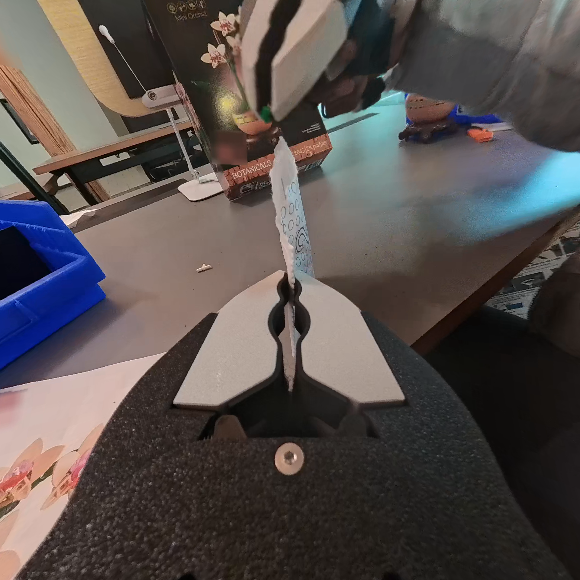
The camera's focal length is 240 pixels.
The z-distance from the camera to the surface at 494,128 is 404 millimetres.
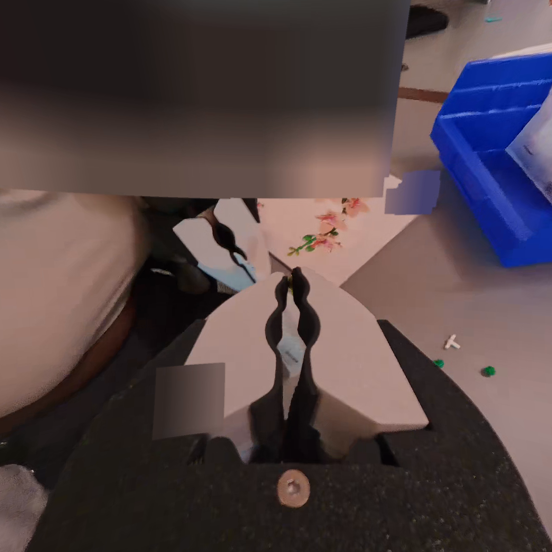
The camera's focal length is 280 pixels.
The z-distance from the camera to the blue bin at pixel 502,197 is 256 millimetres.
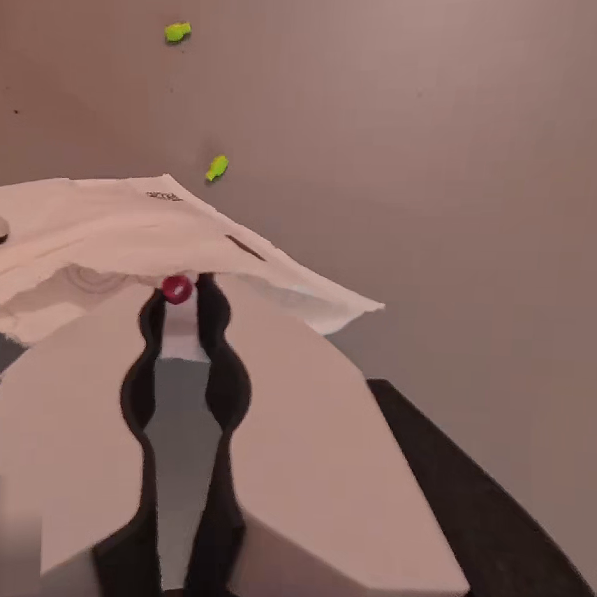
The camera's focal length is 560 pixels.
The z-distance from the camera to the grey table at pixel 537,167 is 210 millimetres.
